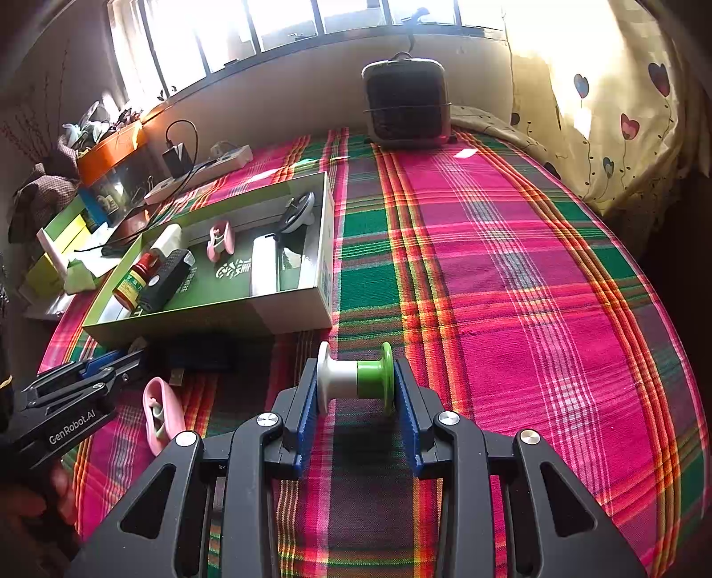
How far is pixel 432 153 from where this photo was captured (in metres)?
0.32

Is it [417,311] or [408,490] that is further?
[417,311]

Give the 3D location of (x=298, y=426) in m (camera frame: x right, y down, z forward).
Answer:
(-0.017, 0.039, 0.075)

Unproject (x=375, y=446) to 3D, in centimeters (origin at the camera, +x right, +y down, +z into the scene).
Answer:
(1.0, 6.8, 11.2)

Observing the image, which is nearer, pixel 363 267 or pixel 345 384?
pixel 345 384

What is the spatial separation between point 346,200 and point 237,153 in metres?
0.32

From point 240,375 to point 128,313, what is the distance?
0.578 feet

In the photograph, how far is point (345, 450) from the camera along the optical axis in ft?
0.37

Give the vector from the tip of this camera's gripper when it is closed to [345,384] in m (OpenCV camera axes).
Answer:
(-0.005, -0.002, -0.024)

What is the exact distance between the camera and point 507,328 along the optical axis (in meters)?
0.14

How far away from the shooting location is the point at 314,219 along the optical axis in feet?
0.78

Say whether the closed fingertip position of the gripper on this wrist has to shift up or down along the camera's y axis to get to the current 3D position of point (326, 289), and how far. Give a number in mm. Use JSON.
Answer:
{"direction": "up", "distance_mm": 42}

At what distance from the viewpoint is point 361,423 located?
0.396 feet

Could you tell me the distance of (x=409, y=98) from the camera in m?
0.28

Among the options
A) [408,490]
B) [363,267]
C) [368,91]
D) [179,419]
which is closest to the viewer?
[408,490]

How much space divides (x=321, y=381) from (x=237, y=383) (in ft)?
0.24

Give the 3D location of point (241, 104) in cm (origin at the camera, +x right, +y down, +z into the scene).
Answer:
(-25.2, -43.5, 46.1)

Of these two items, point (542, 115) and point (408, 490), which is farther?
point (542, 115)

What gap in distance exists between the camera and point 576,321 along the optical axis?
12.8 centimetres

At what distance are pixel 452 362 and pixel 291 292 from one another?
90 mm

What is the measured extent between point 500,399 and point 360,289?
10.7cm

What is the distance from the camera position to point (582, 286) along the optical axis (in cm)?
14.2

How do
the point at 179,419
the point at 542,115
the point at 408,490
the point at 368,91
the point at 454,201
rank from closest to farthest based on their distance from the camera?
the point at 408,490 < the point at 179,419 < the point at 454,201 < the point at 368,91 < the point at 542,115

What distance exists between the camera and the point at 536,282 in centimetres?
15.4

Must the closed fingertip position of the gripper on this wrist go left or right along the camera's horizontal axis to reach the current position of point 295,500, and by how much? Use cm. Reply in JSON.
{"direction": "left", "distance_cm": 2.8}

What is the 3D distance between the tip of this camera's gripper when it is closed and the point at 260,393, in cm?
5.7

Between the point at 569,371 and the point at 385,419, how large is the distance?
10.4 centimetres
